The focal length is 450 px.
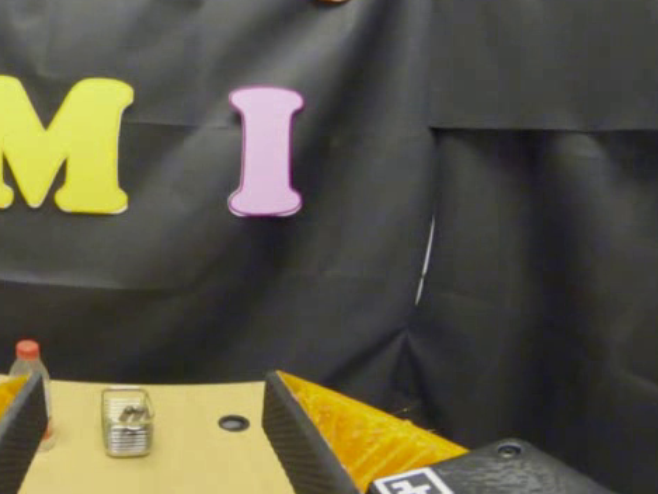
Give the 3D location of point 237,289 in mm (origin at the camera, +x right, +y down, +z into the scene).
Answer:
(-200, 112, 1005)

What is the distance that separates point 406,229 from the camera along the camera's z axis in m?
1.106

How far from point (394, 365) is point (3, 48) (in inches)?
49.81

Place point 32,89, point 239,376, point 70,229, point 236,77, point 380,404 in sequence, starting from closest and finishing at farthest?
point 32,89 → point 70,229 → point 236,77 → point 239,376 → point 380,404

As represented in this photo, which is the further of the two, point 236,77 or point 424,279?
point 424,279

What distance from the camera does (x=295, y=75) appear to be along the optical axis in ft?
3.049

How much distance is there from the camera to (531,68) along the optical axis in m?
0.801

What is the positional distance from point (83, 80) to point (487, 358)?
1085 millimetres

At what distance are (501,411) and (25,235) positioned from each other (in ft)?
3.609

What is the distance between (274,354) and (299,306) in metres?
0.154

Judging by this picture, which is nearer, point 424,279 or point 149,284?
point 149,284

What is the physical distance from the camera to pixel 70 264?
82.1 centimetres

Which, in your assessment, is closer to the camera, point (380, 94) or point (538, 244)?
point (538, 244)

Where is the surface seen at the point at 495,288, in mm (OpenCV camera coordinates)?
(373, 113, 938)

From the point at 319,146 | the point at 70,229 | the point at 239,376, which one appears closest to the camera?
the point at 70,229

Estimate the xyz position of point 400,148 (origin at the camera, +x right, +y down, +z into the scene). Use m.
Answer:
(0.181, -0.260, 1.061)

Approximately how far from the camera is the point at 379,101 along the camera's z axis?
3.392ft

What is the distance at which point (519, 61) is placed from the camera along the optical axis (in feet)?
2.699

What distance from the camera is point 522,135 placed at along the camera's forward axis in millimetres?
866

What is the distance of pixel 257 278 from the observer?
3.351 ft

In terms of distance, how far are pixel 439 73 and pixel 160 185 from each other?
2.436ft

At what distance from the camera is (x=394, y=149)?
1058 millimetres

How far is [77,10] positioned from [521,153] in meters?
0.979
